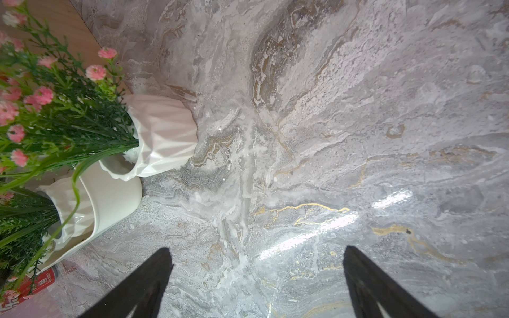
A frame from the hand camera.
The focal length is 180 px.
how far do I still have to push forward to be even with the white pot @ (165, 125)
12 cm.
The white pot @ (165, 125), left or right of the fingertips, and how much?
Left 10 cm.
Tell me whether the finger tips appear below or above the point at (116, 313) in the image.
Above.
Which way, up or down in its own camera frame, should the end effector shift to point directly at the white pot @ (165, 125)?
Up.
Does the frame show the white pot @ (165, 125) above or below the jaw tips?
Above.
